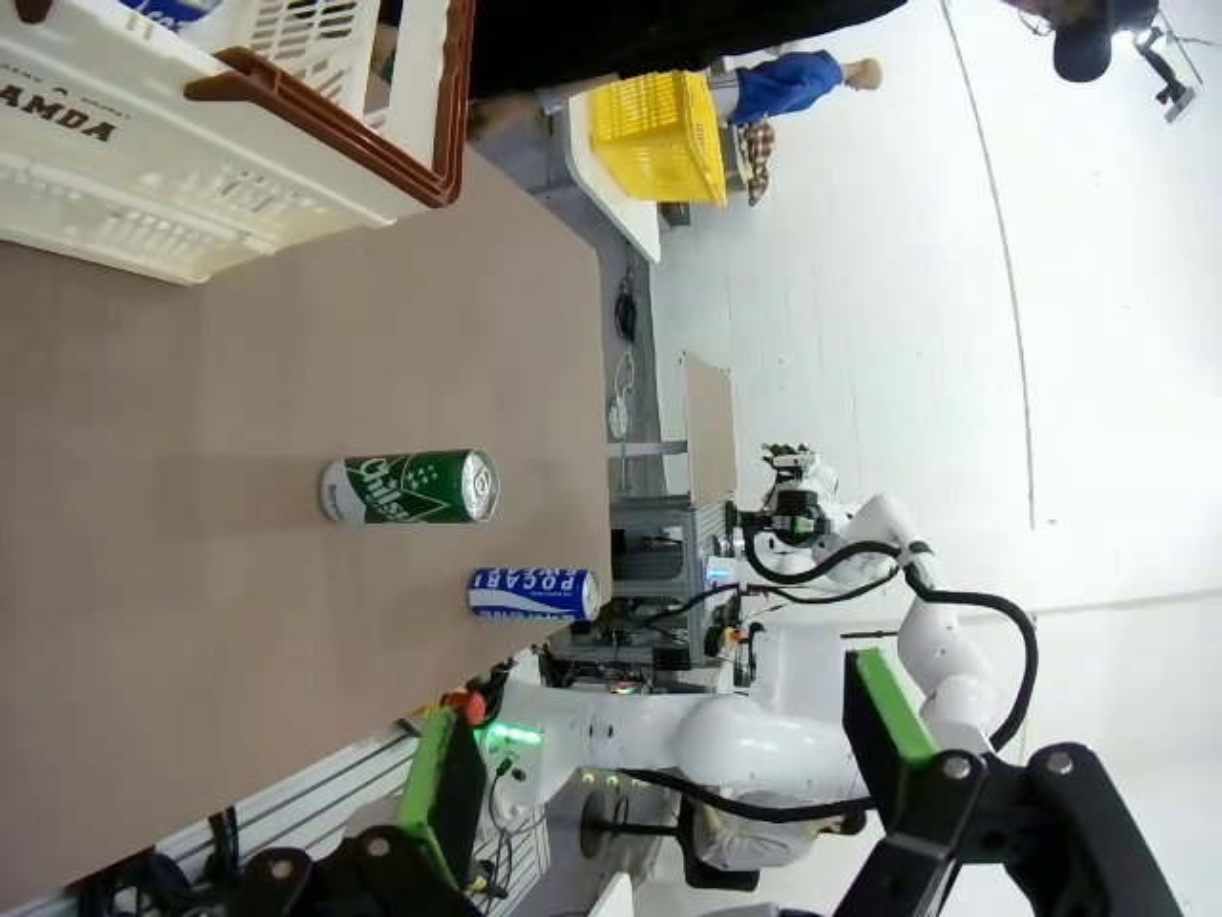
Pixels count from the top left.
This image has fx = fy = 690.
The width across the green can at x=451, y=486 works out to 4.9 cm.
The real-world width of the blue can at x=499, y=593 is close to 5.1 cm.
The green can at x=451, y=486 is at a depth of 46.0 cm.
